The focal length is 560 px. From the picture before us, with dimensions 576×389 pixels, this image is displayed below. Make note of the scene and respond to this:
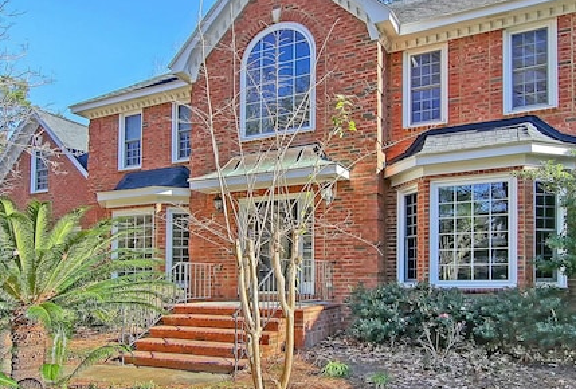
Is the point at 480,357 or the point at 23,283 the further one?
the point at 480,357

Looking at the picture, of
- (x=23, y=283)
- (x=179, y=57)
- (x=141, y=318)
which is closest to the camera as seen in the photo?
(x=23, y=283)

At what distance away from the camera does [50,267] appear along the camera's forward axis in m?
6.81

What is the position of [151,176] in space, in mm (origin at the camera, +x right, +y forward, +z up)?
(-3842, 15805, 514)

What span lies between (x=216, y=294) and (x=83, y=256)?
20.2 feet

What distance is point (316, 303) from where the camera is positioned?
1117 cm

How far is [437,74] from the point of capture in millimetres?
12034

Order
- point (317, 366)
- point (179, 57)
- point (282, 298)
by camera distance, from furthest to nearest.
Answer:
point (179, 57) > point (317, 366) > point (282, 298)

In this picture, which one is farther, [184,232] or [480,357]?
[184,232]

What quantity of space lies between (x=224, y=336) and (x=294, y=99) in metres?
5.39

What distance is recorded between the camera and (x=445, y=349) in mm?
9178

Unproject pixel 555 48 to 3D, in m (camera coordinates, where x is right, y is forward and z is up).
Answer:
(5.18, 10.81, 2.82)

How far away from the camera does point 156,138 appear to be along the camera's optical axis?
16.2 m

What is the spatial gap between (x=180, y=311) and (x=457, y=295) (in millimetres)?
5172

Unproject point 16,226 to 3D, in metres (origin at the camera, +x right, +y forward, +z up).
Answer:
(-3.19, 6.65, -0.37)

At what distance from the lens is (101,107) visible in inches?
676

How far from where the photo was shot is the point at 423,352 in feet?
30.5

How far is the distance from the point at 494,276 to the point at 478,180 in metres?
1.79

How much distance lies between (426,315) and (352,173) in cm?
342

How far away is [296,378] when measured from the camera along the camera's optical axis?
296 inches

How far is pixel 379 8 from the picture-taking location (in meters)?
11.5

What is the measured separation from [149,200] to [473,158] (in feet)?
27.9

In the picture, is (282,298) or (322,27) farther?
(322,27)
